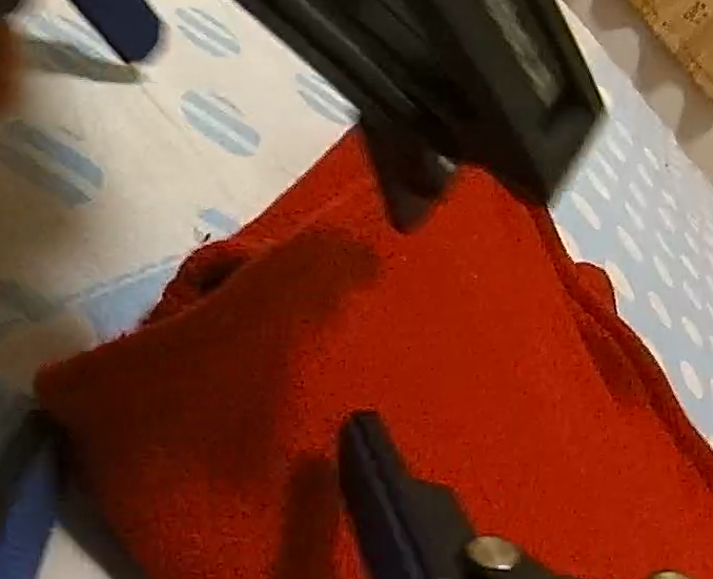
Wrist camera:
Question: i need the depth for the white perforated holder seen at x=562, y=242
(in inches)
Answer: No white perforated holder visible

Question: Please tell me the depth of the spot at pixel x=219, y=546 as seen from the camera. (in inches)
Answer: Roughly 4.4 in

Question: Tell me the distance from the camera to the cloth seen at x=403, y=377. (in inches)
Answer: Roughly 6.5 in

